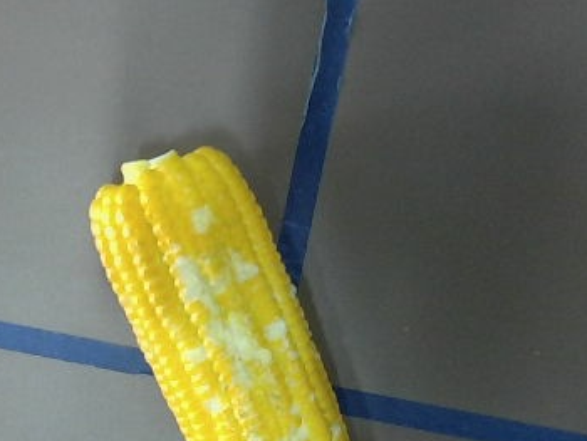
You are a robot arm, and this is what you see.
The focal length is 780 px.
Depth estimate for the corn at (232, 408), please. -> 0.225 meters
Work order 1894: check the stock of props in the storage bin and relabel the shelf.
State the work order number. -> The work order number is 1894.
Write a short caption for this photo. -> A yellow ear of corn lies across blue lines on a grey surface.
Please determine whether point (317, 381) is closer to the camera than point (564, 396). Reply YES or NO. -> YES
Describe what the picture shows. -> The picture shows a yellow corn cob with pale patches resting on a grey surface marked with strips of blue tape.
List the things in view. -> Yellow corn cob, blue tape strips, grey surface
